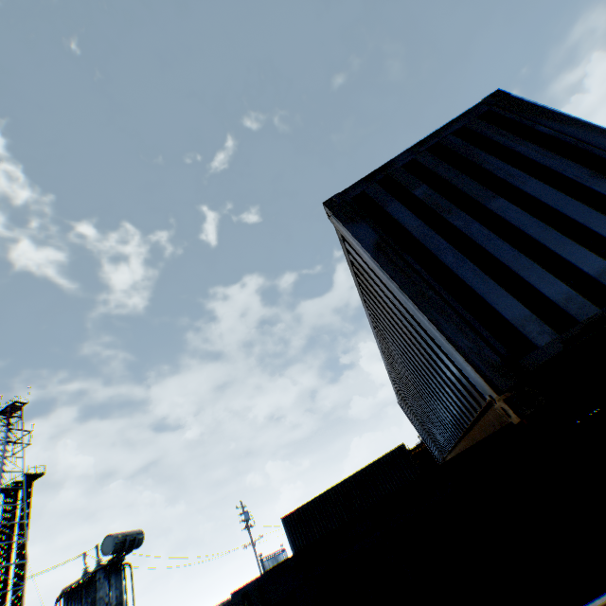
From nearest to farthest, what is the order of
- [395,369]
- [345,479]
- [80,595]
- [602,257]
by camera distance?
1. [602,257]
2. [395,369]
3. [80,595]
4. [345,479]

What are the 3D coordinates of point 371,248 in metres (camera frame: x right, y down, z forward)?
(0.74, -0.59, 3.26)

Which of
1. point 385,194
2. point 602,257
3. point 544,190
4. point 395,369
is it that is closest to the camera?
point 602,257

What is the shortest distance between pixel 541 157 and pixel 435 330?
2.20 metres

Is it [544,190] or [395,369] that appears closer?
[544,190]

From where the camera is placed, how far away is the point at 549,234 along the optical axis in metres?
2.70

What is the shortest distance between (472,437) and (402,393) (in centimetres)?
558

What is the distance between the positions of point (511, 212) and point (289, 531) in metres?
29.8

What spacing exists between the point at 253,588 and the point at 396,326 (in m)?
3.28

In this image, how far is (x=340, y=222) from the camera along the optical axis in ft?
11.8

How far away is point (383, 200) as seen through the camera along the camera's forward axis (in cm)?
355

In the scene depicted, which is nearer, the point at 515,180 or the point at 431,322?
the point at 431,322

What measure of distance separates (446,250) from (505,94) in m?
2.41

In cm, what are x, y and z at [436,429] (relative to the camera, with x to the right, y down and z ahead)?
(314, 298, 715)

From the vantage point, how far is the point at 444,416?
514 cm

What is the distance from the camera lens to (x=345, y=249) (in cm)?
447

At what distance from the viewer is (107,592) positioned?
13.1 meters

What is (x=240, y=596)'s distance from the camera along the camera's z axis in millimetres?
2328

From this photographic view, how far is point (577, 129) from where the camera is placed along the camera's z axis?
3111mm

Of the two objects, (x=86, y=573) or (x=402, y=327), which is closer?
(x=402, y=327)

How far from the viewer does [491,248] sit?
282 cm

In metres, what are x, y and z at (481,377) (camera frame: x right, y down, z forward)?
(1.37, 0.57, 2.32)

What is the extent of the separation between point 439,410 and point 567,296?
3388mm
